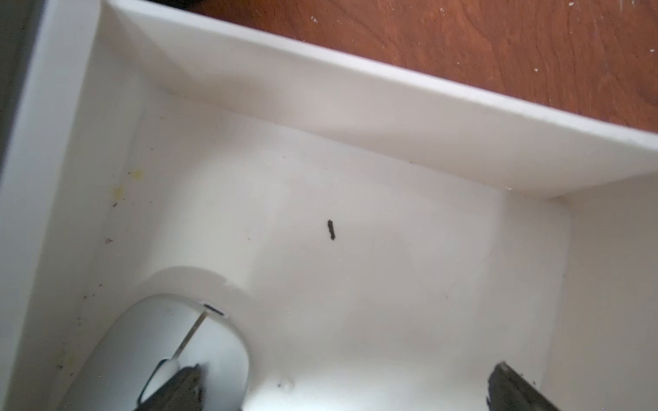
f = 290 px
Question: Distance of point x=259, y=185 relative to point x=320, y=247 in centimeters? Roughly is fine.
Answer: 4

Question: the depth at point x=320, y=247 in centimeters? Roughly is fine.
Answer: 15

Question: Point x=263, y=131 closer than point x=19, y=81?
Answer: no

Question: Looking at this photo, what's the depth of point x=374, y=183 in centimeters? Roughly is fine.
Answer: 15

